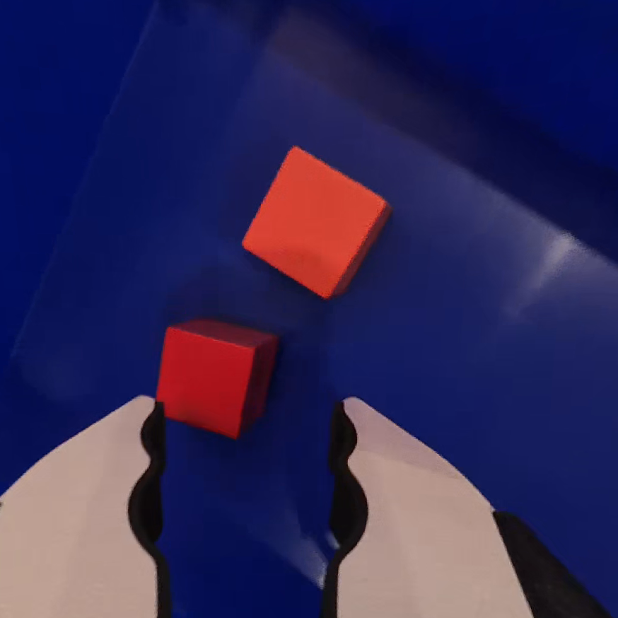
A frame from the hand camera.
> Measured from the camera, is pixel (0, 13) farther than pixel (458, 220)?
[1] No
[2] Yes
[1]
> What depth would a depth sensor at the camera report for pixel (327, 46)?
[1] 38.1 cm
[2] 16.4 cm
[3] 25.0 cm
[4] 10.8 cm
[2]
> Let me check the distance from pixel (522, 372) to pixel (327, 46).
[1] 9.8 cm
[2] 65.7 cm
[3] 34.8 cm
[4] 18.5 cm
[1]
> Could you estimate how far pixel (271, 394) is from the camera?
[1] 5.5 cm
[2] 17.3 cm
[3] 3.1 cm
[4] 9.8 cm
[2]
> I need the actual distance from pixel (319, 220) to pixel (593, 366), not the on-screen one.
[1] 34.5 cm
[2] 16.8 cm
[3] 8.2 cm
[3]
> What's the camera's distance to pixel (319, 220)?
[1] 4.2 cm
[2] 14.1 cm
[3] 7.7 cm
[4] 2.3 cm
[2]
